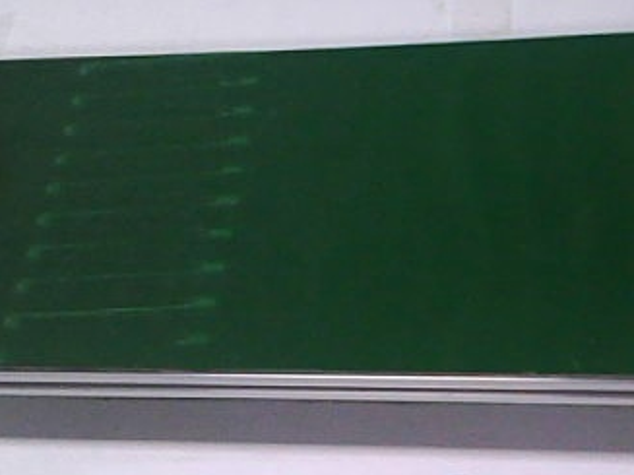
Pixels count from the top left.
Q1. How far from the point at (200, 363) is the point at (10, 16), in m? Leave out the unit.
A1. 0.305

Q2. How far from the point at (235, 194) is the point at (105, 78), in m? Leave out the unit.
A2. 0.088

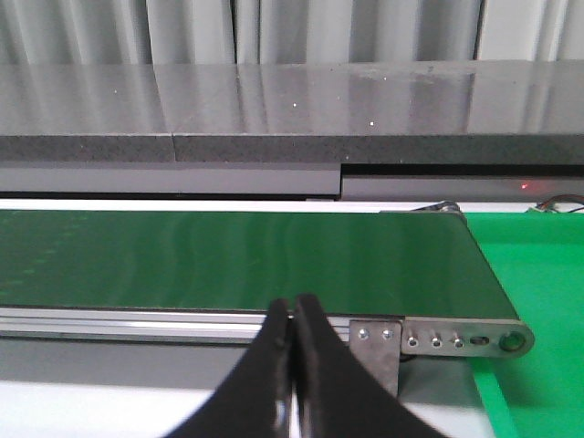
Q3. How far from the point at (21, 44) is the point at (417, 141), in m? Leave out the unit.
A3. 1.144

Q4. How far from the point at (350, 180) is the point at (162, 264), in m? Leave out the unit.
A4. 0.312

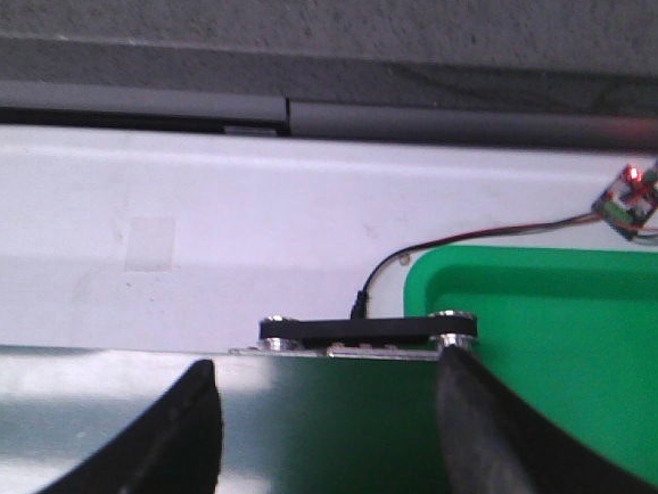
Q5. How far from the point at (618, 386) is the point at (137, 327), in m? Leave out the unit.
A5. 0.298

Q6. How far from the point at (605, 227) is the point at (166, 44), in m? Leave out the unit.
A6. 0.309

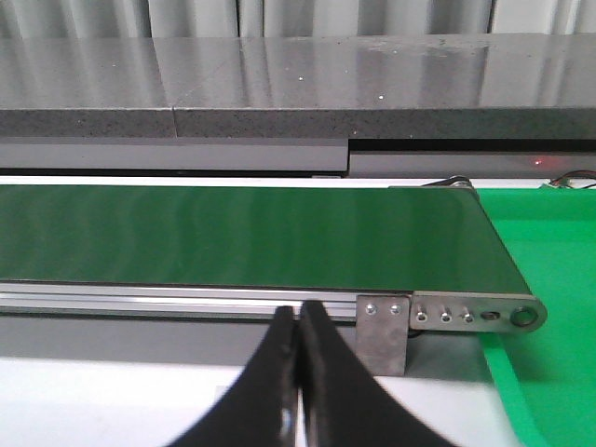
Q7. How far from the point at (23, 258) is the point at (298, 256), in m? Leave out the unit.
A7. 0.201

Q8. How far from the point at (576, 103) is the point at (41, 319), in m? Leave out the unit.
A8. 0.600

